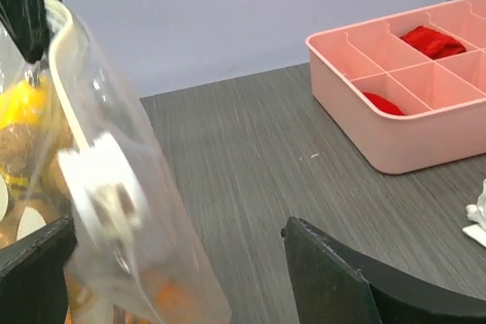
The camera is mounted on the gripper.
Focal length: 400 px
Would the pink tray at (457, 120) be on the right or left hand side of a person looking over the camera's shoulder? right
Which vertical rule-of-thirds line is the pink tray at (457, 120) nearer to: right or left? right
